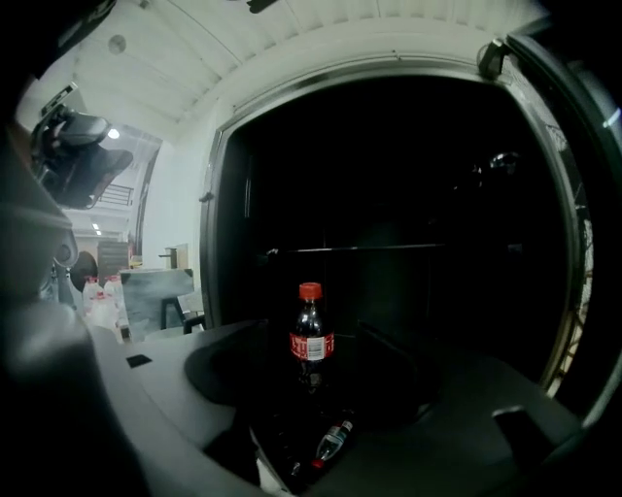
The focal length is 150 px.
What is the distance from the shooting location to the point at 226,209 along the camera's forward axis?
143mm

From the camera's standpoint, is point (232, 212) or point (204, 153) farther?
point (204, 153)

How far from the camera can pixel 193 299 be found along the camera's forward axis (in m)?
0.795

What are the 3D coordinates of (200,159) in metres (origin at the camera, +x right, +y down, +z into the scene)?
(-0.964, -0.777, 0.977)

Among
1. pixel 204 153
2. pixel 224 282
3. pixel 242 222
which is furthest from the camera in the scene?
pixel 204 153

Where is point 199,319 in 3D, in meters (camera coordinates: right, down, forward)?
(-0.475, 0.299, 0.498)

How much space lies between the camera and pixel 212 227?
133 mm

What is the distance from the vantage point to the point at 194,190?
96.6cm

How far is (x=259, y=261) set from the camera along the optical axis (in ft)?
0.604

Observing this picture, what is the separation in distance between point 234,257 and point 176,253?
131.9 centimetres

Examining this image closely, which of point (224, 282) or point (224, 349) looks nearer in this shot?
point (224, 349)

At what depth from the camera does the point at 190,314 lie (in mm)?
777

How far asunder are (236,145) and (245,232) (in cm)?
10.9

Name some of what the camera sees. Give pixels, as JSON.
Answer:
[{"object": "bottle", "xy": [312, 335]}]

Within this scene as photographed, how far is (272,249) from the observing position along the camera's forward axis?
0.672 ft

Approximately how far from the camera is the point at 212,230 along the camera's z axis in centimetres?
13.3

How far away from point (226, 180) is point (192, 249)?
3.727 feet

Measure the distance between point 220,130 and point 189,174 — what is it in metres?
1.472
